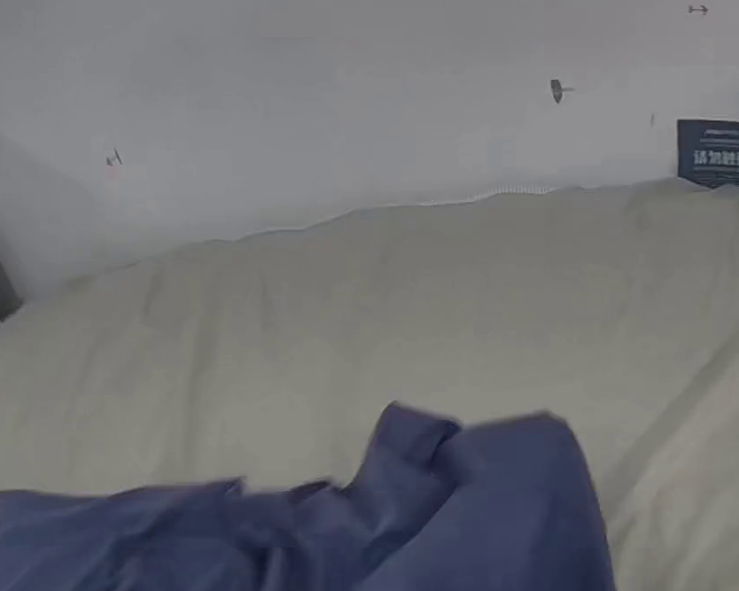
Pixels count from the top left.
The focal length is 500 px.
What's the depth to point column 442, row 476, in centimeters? 26.1 cm.
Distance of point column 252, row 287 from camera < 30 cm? No.
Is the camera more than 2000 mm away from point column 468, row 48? No.
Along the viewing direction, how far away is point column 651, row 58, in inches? 30.4 in.
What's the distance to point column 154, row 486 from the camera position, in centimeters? 37.2 cm.
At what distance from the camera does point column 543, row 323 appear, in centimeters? 43.8 cm.
